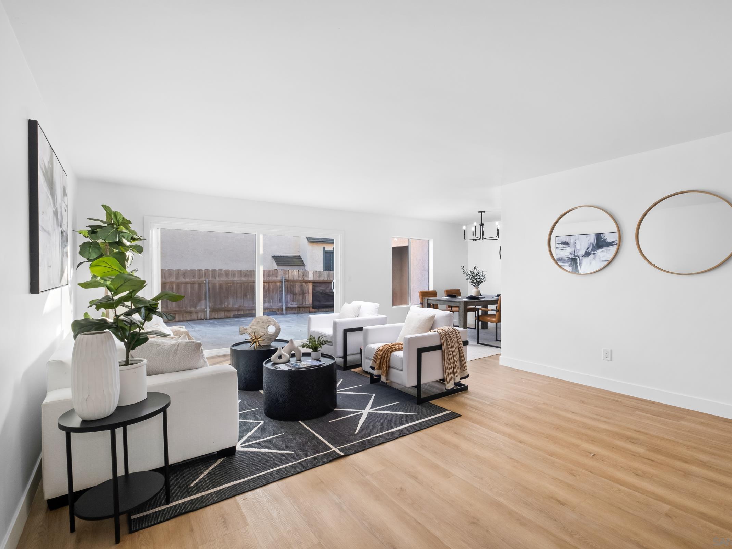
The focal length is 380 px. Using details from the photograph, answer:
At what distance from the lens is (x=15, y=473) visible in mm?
1933

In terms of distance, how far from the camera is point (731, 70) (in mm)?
2132

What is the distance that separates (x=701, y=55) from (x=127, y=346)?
3469mm

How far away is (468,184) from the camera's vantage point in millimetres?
4924

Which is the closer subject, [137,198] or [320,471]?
[320,471]

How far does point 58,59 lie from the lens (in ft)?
7.14

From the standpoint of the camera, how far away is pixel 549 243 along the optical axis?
4.39 meters

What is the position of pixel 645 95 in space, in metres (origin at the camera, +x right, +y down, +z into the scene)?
(1.86, -1.20, 2.44)

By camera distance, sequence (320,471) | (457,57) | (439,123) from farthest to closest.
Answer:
(439,123) → (320,471) → (457,57)

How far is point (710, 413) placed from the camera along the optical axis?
3204 millimetres

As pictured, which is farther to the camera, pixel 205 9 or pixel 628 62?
pixel 628 62

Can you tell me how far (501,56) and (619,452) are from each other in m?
2.71

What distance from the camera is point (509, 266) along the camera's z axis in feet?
16.0

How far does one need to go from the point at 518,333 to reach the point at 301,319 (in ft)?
12.0

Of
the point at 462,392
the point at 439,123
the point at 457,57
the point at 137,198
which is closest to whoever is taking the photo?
the point at 457,57

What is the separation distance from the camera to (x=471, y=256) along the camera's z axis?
29.6ft

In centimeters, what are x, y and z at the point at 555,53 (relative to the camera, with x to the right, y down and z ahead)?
(102, -119, 200)

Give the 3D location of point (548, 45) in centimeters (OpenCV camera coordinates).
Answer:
(95, -119, 193)

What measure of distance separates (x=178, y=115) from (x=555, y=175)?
153 inches

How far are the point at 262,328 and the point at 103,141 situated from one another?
2297 mm

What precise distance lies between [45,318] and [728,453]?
16.1 feet

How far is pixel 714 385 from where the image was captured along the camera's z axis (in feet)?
10.5

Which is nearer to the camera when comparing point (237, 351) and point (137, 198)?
point (237, 351)
